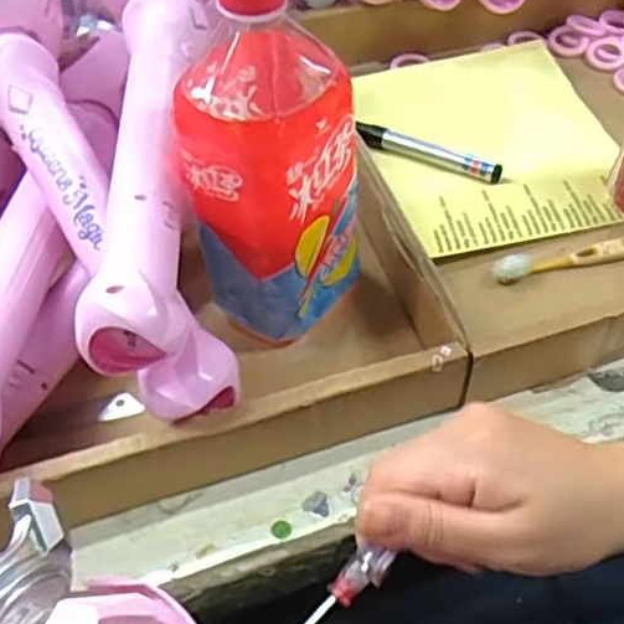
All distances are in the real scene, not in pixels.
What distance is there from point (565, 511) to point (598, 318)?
197 mm

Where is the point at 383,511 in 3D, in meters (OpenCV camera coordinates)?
(0.026, 0.071, 0.263)

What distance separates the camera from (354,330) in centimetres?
50.2

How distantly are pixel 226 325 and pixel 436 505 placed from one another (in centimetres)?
26.6

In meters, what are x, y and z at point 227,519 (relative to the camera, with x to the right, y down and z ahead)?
(-0.046, 0.116, 0.423)

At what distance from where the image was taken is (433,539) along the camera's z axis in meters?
0.262

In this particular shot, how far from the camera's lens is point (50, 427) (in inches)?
18.28

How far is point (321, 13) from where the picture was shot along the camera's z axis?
0.652m

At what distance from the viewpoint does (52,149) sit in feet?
1.486

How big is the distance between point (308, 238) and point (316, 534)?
16.5 centimetres

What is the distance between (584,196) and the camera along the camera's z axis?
554 mm

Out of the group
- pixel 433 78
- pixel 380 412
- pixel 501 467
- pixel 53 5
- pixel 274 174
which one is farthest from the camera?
pixel 433 78

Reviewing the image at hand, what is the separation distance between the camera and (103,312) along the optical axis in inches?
13.76

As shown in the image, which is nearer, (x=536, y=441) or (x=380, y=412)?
(x=536, y=441)

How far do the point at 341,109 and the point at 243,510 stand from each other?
0.739 feet

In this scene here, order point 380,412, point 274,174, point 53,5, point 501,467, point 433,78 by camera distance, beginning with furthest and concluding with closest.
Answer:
point 433,78, point 53,5, point 380,412, point 274,174, point 501,467

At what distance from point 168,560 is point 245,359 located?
134 millimetres

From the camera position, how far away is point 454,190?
56.0 cm

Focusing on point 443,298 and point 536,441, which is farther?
point 443,298

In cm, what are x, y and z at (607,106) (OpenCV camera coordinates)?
(26.0, -18.1, 64.7)

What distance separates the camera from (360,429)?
1.447 feet

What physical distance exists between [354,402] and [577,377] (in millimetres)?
158
